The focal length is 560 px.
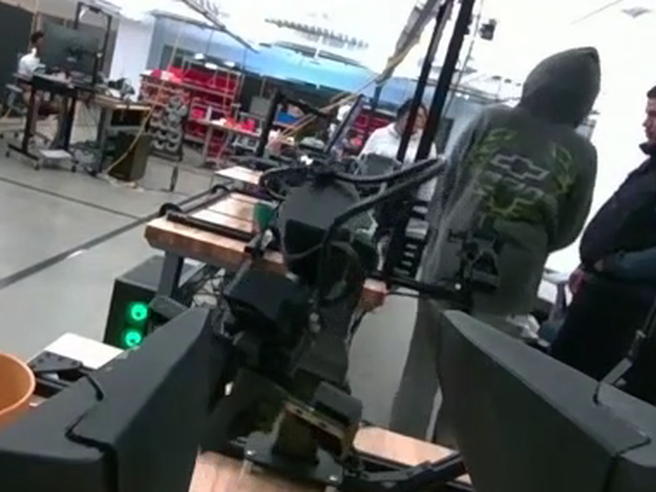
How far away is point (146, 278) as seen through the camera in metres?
2.25

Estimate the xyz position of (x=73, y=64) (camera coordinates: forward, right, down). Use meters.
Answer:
(5.279, -2.505, -1.780)

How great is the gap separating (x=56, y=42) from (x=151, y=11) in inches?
38.14

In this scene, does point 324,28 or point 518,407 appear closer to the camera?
point 518,407

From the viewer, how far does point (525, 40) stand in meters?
4.86

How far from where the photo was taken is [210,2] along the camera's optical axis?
207.80 inches

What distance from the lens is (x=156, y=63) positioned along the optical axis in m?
5.51

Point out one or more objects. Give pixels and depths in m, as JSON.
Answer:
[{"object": "table", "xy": [225, 243], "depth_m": 1.874}]

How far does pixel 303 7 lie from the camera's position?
525.5cm

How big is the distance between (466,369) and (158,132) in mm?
5973

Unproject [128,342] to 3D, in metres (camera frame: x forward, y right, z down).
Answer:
(2.230, -0.815, 0.392)

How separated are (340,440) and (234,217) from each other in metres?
1.90

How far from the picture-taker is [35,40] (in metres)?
5.08

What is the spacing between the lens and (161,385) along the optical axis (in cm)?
7.4

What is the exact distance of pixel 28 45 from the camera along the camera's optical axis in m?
5.12

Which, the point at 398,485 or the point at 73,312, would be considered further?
the point at 73,312

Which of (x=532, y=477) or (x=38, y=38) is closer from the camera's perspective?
(x=532, y=477)

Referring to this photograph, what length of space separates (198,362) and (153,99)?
5933 mm
